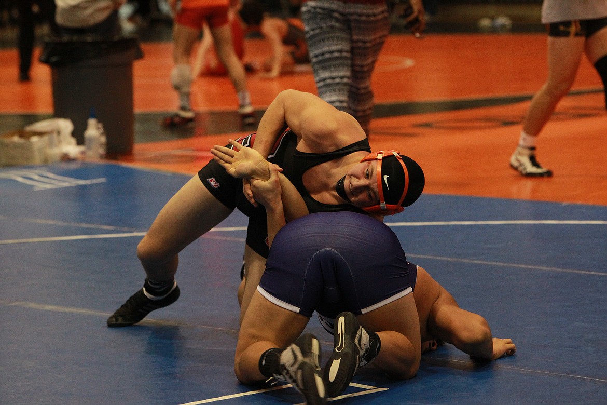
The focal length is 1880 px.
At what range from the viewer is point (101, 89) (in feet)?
49.7

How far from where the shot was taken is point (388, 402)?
18.5 ft

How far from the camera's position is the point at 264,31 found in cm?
2566

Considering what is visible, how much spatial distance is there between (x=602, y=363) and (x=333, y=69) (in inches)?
195

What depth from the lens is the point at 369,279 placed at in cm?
576

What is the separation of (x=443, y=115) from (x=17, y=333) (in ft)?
40.7

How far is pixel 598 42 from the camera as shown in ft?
38.4

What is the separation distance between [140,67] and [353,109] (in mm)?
18036

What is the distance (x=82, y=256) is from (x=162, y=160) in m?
5.52

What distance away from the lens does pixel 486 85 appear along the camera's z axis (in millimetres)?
23437

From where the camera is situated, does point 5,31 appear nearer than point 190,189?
No

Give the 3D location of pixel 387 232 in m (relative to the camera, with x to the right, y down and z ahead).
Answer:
(0.27, 0.10, 5.94)

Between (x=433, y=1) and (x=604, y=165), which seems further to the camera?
(x=433, y=1)

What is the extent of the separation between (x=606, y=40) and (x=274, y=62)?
14499mm

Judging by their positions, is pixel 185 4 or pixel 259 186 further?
pixel 185 4

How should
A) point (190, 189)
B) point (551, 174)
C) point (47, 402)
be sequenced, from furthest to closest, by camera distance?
point (551, 174), point (190, 189), point (47, 402)

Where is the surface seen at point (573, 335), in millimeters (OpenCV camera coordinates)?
(963, 475, 6699)

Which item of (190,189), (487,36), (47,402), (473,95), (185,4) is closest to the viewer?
(47,402)

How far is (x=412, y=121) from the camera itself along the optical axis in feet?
60.0

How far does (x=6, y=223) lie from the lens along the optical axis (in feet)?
35.1

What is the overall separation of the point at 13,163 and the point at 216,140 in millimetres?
2128

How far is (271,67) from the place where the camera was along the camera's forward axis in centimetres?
2697

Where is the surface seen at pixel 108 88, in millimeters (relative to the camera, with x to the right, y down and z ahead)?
(-1581, -926, 15195)
